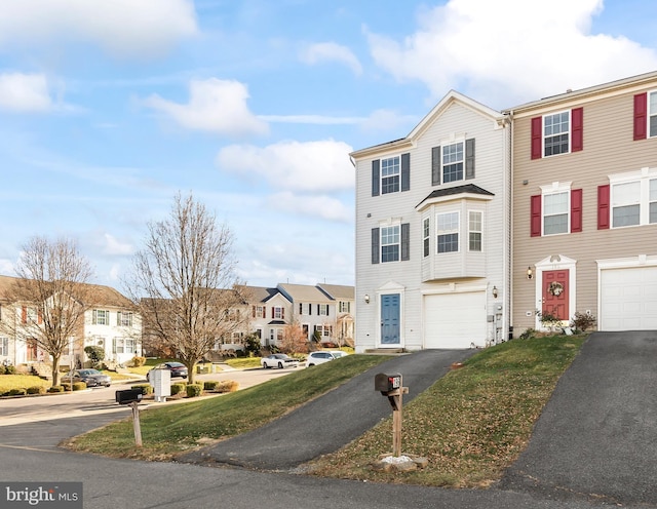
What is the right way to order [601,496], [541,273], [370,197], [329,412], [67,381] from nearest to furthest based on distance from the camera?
[601,496]
[329,412]
[541,273]
[370,197]
[67,381]

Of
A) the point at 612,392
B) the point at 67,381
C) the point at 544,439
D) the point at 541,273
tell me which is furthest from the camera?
the point at 67,381

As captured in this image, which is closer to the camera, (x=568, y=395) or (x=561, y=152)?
(x=568, y=395)

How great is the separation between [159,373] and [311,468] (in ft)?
68.0

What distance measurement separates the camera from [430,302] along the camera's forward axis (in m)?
24.8

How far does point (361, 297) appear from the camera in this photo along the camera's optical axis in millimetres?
27109

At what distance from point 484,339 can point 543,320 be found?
8.55 ft

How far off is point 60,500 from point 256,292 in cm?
6158

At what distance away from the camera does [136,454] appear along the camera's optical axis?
43.6 ft

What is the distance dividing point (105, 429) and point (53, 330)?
23.2m

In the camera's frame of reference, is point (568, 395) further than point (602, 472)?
Yes

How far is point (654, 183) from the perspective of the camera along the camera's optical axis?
20281 mm

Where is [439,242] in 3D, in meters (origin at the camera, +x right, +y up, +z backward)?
(4.37, 0.46, -23.91)

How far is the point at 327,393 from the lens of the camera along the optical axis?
58.6 ft

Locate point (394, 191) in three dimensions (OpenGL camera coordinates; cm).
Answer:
(288, 274, -2644)

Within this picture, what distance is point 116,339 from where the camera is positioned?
58844 millimetres

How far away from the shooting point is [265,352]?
6662 cm

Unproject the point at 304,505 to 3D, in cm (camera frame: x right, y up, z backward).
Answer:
(-33, -339, -822)

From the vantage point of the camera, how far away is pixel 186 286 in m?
29.9

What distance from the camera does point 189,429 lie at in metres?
16.4

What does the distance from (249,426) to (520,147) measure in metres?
14.8

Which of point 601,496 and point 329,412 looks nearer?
point 601,496

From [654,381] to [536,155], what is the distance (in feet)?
38.4
